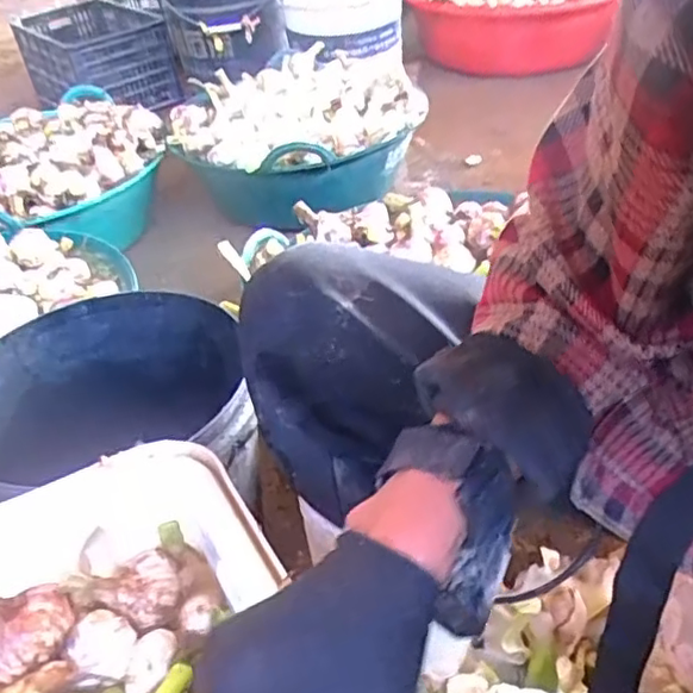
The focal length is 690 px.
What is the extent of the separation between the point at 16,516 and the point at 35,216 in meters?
0.897

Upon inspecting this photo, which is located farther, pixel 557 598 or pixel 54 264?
pixel 54 264

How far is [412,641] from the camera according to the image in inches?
10.43

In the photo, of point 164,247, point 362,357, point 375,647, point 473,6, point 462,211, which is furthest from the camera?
point 473,6

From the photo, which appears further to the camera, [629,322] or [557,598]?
[557,598]

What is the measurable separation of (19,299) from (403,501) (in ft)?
2.794

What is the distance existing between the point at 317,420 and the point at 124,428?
1.314 ft

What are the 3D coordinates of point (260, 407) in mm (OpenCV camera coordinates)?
(-63, 45, 509)

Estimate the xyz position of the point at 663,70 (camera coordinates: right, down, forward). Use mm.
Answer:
(104, -90, 228)

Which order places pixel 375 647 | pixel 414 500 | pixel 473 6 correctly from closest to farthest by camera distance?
pixel 375 647, pixel 414 500, pixel 473 6

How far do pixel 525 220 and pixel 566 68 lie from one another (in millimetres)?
1809

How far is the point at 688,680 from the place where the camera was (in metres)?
0.585

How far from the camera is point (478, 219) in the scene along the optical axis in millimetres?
1022

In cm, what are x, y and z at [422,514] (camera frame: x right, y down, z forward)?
(3.2, 7.0, 29.0)

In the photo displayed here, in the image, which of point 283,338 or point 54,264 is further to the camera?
point 54,264

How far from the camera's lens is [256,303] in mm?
466

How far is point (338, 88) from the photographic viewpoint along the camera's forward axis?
1.478 m

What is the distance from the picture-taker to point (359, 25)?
1.917 metres

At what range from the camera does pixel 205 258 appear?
1398mm

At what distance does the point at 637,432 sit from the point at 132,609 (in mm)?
347

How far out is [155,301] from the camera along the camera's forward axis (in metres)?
0.767

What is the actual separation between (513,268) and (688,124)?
5.36 inches

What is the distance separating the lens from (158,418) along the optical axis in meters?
0.790
